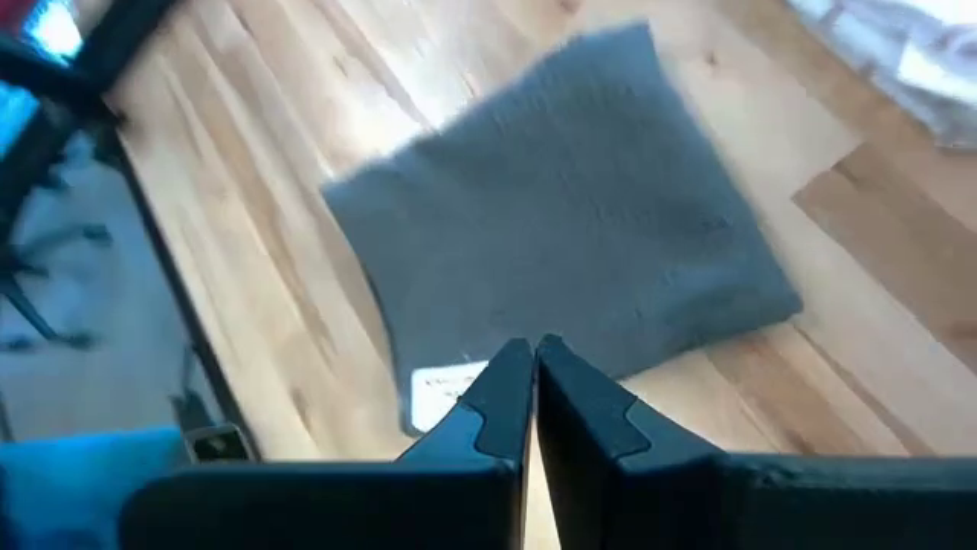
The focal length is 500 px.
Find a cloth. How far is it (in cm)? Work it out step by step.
Location: (554, 220)
Edges: (375, 290), (719, 164)
Apparent size = √((719 − 375)² + (290 − 164)²) = 366 px
Real size ≈ 24.1 cm
Distance = focal length × real size ÷ apparent size = 500 × 24.1 ÷ 366 = 32.9 cm
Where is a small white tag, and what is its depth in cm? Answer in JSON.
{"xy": [438, 384], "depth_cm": 33.5}
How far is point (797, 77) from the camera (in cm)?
26.8
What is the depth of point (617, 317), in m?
0.293
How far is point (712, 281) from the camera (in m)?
0.274
